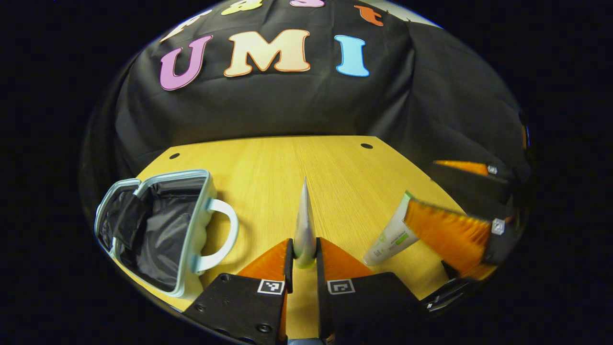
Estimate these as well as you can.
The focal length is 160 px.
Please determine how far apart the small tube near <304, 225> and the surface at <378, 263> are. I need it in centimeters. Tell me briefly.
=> Best guess: 18.2 centimeters.
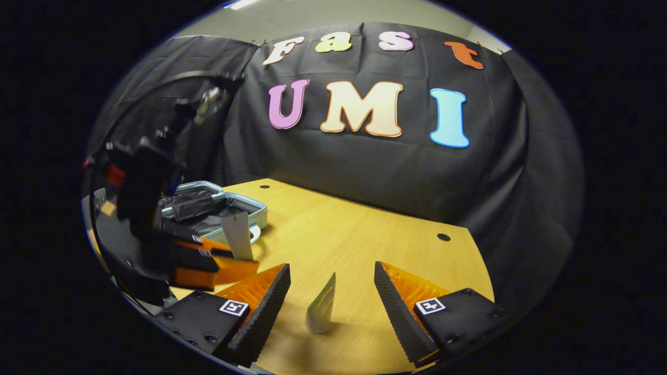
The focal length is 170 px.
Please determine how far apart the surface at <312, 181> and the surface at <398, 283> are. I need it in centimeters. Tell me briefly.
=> Best guess: 77.2 centimeters.
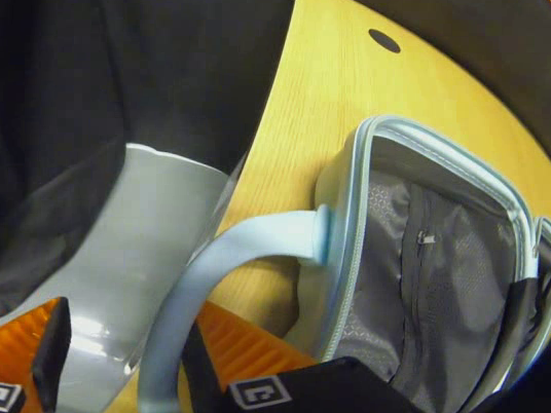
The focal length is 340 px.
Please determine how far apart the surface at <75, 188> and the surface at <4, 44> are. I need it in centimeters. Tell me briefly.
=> Best guess: 46.1 centimeters.
